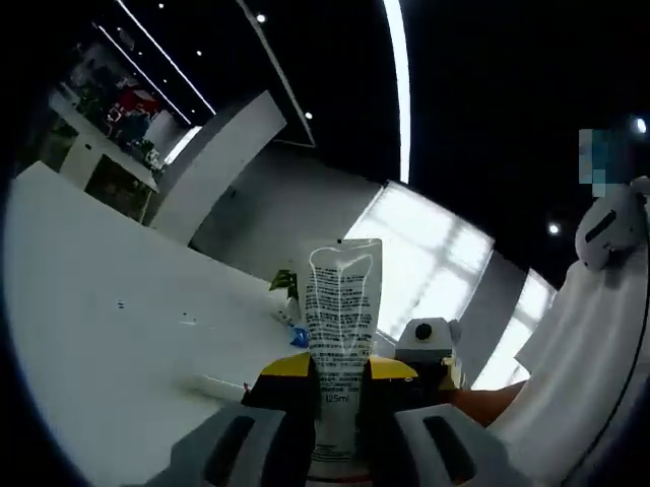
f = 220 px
- Relative to the camera, is the point at x=300, y=170 farther off than the point at x=451, y=230? (Y/N)
= Y
- Please compute the straight-line distance between the point at x=449, y=275 and the point at x=213, y=218. Give it in feet. Just the number.
= 11.8
- Which is closer to where the photo was taken from, the point at x=223, y=250 or the point at x=241, y=102?
= point at x=241, y=102
- So how far away from us is the point at x=213, y=218 in this picture? Give it in feet. Just the number.
= 10.3
- How far into the scene is the point at x=451, y=282, counting from the camera? Give it in feet. Just the number.
= 7.6
- So how far away from us is the point at x=449, y=275 in this picture? Give it in feet. Just the number.
= 7.7
- Distance, the point at x=300, y=170 to the point at x=451, y=282? Give it in feet. Just the number.
= 8.8
